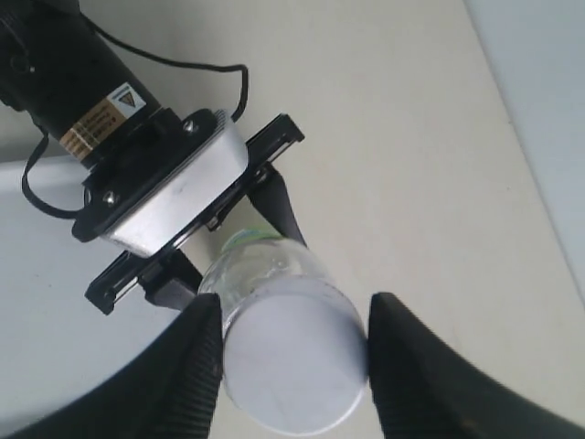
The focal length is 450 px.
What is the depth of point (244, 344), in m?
0.094
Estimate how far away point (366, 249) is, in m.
0.386
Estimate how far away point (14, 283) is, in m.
0.324
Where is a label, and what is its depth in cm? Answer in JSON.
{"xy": [122, 102], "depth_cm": 23.8}
